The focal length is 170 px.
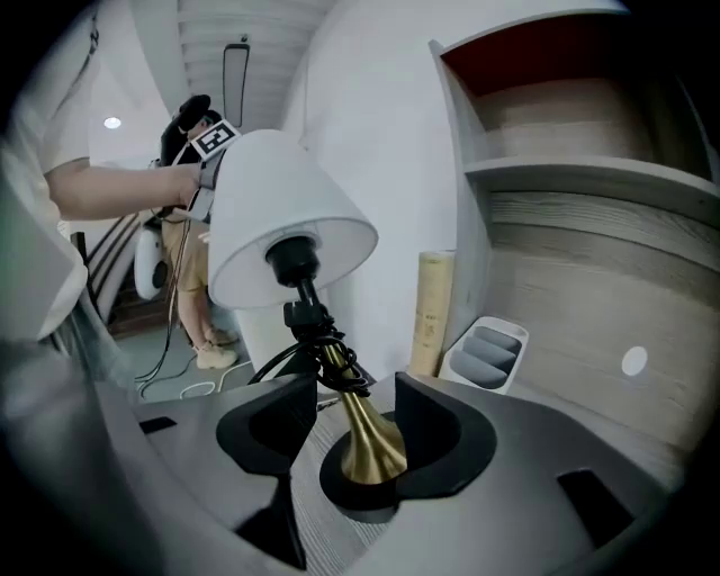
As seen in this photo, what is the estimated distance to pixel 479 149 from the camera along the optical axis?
0.19 metres

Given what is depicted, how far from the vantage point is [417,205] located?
0.38 m

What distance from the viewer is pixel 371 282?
0.60m

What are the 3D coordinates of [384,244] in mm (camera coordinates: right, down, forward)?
(81, -133, 512)

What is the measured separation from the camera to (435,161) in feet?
1.02

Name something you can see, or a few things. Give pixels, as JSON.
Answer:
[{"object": "brass stem", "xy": [365, 422]}, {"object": "black cord", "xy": [302, 338]}, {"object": "black socket", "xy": [295, 260]}, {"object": "white shade", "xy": [281, 207]}]

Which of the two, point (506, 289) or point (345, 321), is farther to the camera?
point (345, 321)

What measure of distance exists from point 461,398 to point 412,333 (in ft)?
1.43

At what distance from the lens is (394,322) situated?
536 millimetres

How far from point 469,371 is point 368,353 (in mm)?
547

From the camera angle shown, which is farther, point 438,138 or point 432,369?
point 438,138

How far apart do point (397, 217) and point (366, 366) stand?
63.9 cm

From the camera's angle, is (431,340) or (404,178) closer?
(431,340)

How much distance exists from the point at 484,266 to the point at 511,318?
113 mm

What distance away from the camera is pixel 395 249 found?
476 mm

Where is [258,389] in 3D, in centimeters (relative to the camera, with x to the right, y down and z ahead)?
(-4.9, 5.0, 6.9)

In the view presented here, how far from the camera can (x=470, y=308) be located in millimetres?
261

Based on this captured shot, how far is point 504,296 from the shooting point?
25.3 cm
